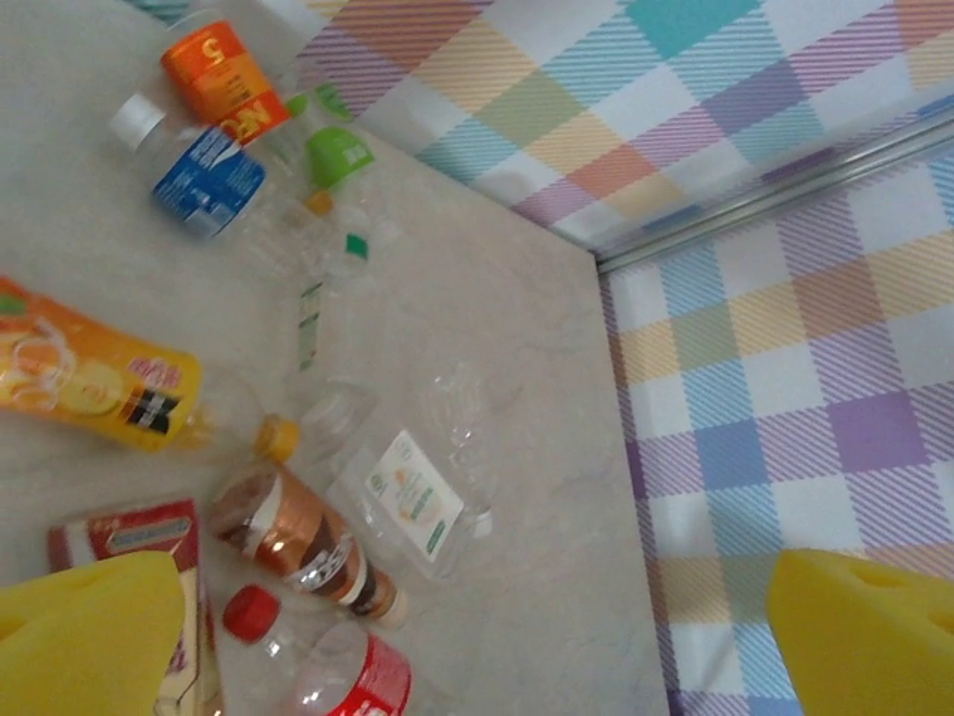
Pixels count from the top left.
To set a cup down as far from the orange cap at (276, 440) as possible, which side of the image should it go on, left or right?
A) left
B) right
B)
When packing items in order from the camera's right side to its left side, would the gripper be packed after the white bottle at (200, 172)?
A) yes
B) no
B)
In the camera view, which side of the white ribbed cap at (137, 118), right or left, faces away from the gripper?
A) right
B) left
B)
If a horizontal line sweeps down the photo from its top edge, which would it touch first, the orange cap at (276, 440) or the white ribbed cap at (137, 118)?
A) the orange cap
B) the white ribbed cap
B)
